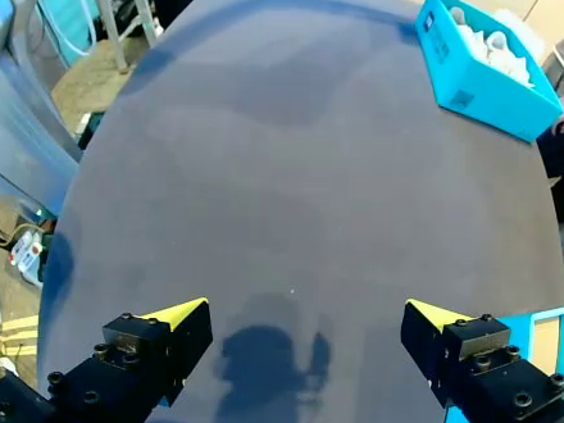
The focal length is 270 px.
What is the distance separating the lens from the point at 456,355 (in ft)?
0.20

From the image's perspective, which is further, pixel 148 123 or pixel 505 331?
pixel 148 123

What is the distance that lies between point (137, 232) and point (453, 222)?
0.47m

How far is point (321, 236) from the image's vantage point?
347 mm

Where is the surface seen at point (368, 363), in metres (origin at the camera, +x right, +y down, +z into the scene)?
(0.104, 0.192, 0.288)

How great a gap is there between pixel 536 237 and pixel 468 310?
24.6 centimetres

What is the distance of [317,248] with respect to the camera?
342 mm

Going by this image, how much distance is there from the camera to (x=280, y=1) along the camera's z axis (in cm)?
57.4

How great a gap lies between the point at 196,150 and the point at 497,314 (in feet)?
1.78

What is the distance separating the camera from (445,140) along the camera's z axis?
0.42m

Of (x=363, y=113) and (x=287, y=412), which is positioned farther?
(x=363, y=113)

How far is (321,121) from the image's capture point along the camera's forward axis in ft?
1.36

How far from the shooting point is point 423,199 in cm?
37.1

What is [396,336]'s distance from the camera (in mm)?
300

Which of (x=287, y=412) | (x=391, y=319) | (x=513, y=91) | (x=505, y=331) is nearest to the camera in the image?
(x=505, y=331)

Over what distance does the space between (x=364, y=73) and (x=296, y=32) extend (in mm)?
191

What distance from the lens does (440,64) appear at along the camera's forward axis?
436 millimetres

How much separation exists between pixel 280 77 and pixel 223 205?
264mm

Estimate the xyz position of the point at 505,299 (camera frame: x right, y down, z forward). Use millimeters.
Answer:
(361, 149, 312)

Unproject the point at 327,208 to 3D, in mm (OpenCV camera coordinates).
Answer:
(61, -4, 362)

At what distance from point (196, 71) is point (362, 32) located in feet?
1.31

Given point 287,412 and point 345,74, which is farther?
point 345,74

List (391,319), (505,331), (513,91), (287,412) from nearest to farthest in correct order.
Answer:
(505,331) < (287,412) < (391,319) < (513,91)
